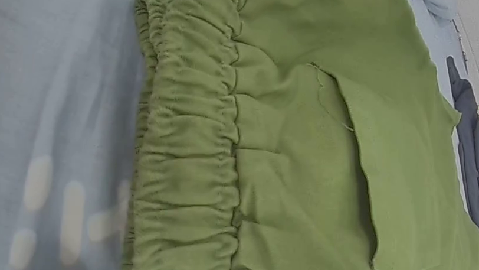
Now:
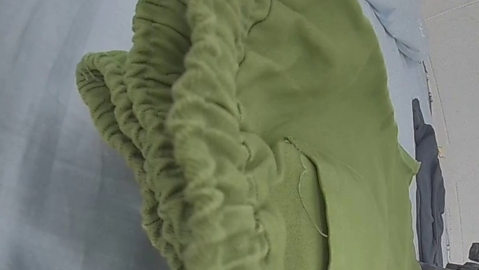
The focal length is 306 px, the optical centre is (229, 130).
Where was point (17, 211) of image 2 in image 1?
[117, 107]
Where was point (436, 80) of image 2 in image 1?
[468, 39]
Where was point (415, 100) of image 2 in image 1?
[449, 58]
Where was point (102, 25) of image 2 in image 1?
out of view
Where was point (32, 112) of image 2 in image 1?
[123, 33]
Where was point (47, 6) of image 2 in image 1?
out of view
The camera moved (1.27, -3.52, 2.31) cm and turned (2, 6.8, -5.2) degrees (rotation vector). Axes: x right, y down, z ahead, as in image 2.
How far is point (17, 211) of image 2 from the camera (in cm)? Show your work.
In image 1: (117, 107)
Lens distortion: too large to triangulate
Depth by eye: about 8.4 cm
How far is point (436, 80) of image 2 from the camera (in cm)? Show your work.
In image 1: (468, 39)
Lens distortion: too large to triangulate
Depth by eye: about 99.6 cm
